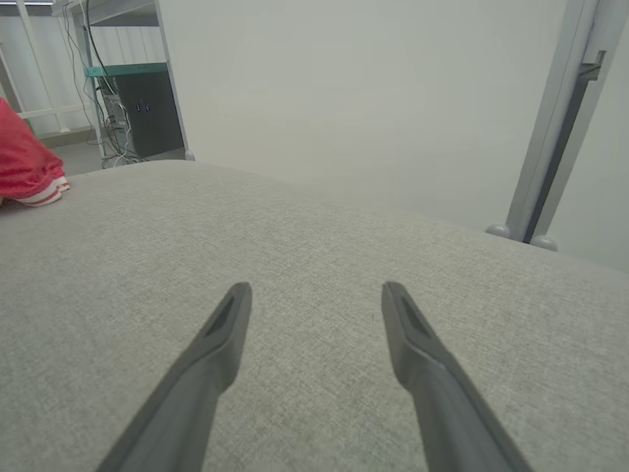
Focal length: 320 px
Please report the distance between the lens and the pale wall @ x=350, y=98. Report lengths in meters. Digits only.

0.662

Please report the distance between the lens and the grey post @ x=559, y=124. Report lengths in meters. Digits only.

0.472

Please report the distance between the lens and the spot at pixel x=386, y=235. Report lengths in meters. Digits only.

0.254

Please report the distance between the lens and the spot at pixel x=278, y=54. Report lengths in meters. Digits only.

0.735

